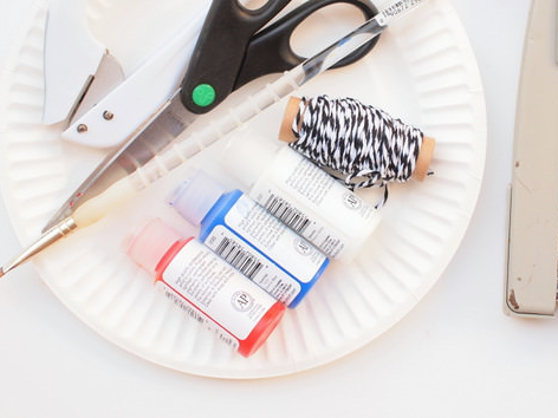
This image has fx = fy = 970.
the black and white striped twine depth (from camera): 44.5 centimetres
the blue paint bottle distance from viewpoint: 44.5 centimetres
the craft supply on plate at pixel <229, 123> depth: 45.9 centimetres
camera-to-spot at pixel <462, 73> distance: 46.2 centimetres
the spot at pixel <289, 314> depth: 46.7 centimetres
